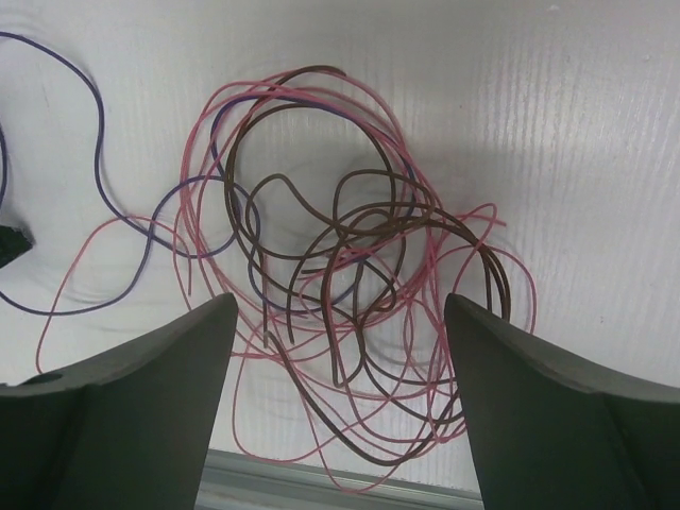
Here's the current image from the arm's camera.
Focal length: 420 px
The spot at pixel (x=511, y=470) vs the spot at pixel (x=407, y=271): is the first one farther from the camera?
no
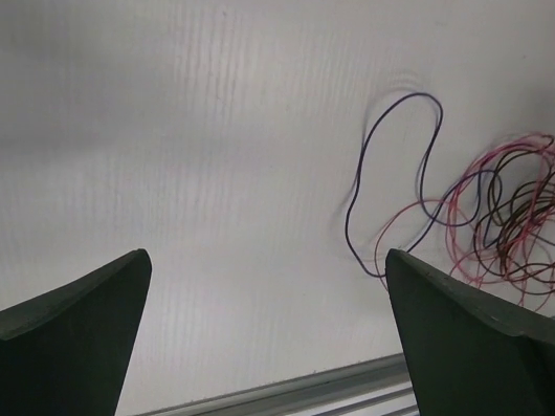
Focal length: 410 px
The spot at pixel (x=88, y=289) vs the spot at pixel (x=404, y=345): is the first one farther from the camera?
no
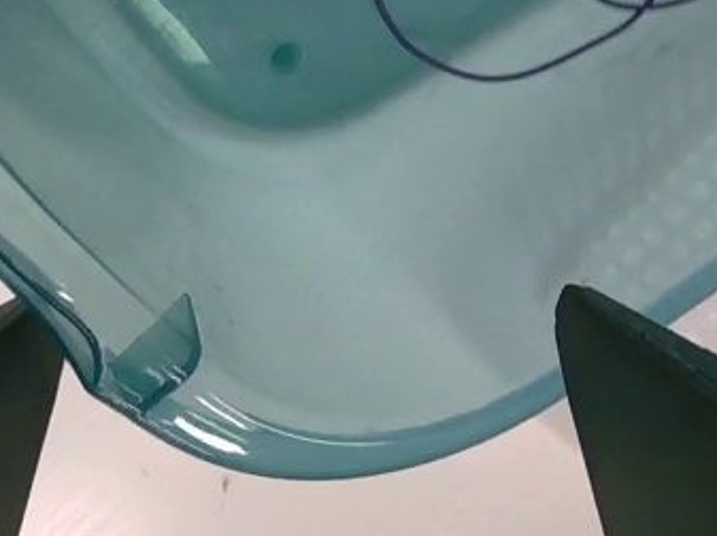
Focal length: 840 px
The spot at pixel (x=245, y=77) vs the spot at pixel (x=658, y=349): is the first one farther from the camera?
yes
